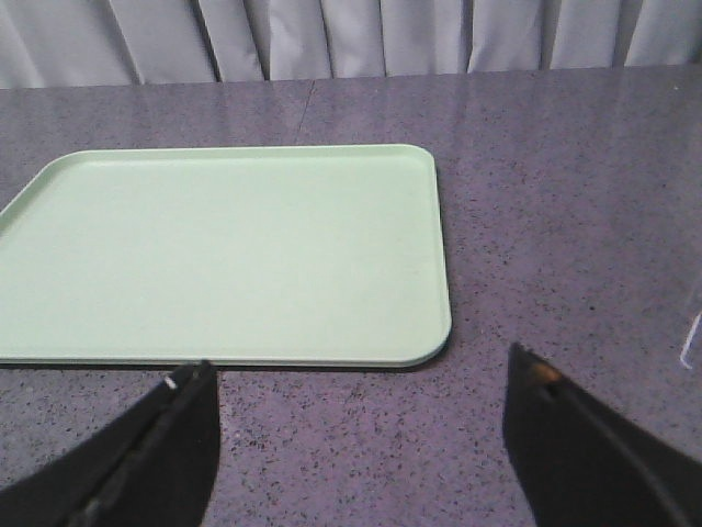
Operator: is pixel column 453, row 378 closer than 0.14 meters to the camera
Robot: no
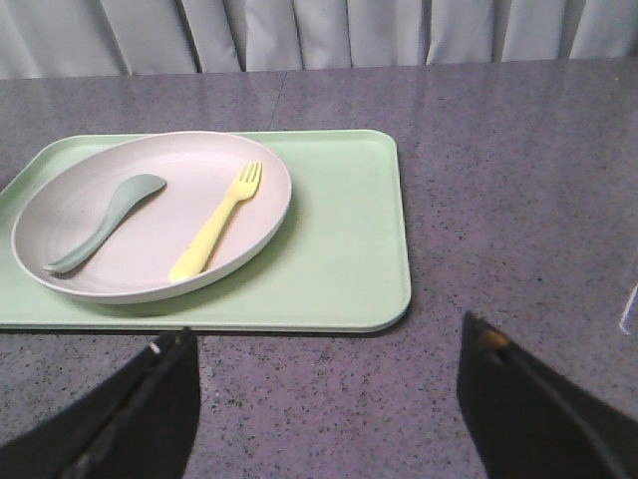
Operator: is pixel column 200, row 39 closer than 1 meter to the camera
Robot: yes
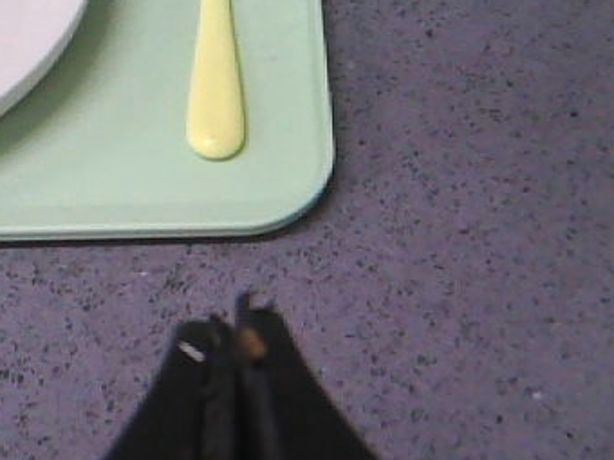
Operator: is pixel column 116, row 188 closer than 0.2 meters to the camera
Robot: no
